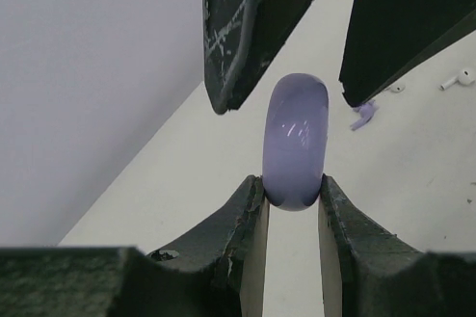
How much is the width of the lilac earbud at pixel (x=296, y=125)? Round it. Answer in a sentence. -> The lilac earbud at pixel (x=296, y=125) is approximately 2 cm in width.
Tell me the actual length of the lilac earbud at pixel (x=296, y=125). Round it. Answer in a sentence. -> Physically, the lilac earbud at pixel (x=296, y=125) is about 5 cm in length.
